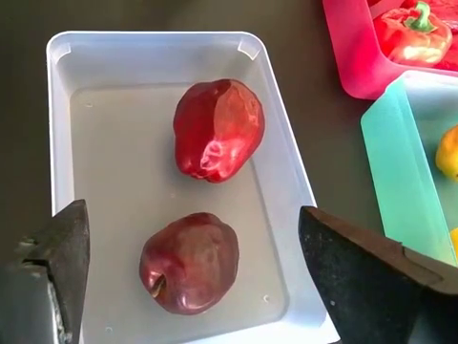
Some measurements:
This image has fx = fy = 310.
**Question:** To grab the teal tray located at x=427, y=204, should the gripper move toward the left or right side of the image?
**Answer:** right

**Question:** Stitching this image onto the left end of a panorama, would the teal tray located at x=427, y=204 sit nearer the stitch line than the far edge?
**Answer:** yes

